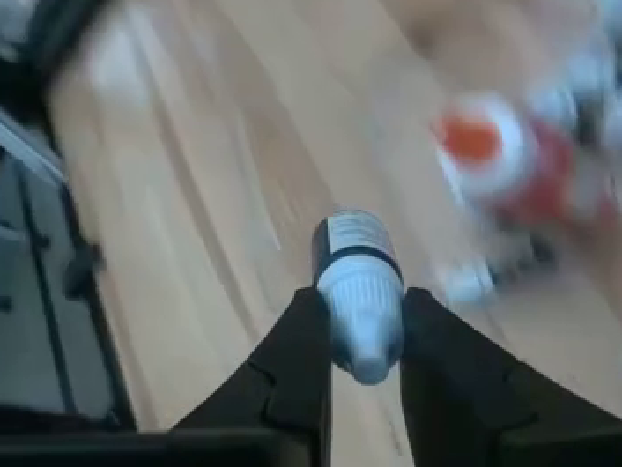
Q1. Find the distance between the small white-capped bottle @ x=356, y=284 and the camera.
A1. roughly 104 mm

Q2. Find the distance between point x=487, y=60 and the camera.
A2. roughly 276 mm

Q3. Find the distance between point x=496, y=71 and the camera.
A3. roughly 273 mm

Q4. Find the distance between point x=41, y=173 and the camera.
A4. roughly 568 mm

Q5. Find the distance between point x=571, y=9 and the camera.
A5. roughly 253 mm

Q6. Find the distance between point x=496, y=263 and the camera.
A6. roughly 265 mm

